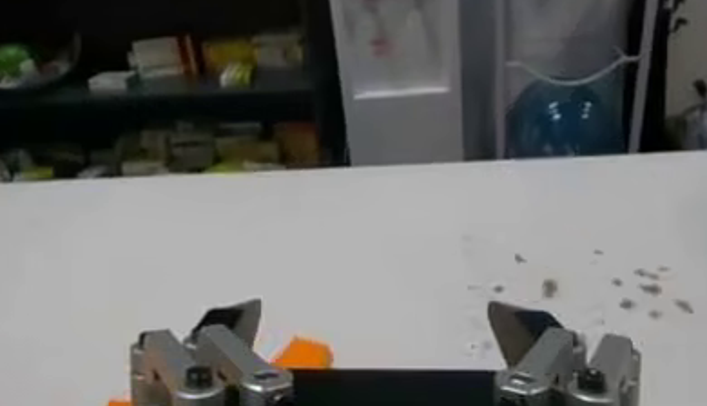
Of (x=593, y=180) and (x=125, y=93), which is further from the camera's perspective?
(x=125, y=93)

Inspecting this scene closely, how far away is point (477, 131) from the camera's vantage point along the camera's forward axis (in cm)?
186.7

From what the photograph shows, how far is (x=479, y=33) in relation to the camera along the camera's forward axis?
1.694 meters

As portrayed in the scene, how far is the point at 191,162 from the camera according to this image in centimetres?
190.6

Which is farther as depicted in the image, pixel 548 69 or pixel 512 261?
pixel 548 69

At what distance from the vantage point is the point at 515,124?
5.193 ft

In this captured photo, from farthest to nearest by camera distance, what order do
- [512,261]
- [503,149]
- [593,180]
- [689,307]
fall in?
[503,149]
[593,180]
[512,261]
[689,307]

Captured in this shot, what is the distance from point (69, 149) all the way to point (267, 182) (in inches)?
70.14

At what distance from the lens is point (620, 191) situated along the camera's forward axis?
425 millimetres

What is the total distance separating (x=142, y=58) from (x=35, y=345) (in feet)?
5.103

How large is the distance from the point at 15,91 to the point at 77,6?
12.77 inches

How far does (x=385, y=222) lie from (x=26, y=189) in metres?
0.341

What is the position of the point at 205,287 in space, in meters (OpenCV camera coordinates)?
(-0.096, 0.054, 0.390)

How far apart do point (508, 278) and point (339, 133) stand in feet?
5.032

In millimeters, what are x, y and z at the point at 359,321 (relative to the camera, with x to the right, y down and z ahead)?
(3, 68, 348)

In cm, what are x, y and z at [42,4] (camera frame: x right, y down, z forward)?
(-97.9, -62.4, 184.2)

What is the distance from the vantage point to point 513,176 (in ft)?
1.504

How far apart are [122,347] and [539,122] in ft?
4.469

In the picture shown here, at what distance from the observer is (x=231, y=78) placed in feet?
5.310

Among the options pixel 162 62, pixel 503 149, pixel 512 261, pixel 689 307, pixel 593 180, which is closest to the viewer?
pixel 689 307

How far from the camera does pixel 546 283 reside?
0.356 meters

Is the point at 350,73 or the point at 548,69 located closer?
the point at 350,73

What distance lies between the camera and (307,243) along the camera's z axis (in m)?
0.418
